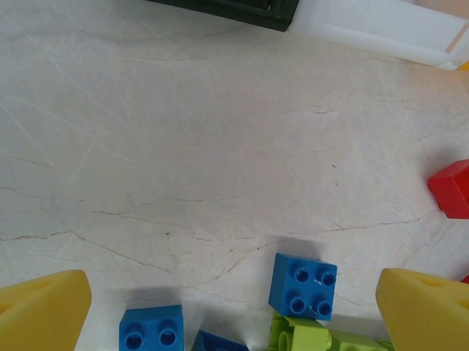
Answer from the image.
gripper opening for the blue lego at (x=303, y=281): 0.036 m
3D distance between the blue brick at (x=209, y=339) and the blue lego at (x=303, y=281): 0.059 m
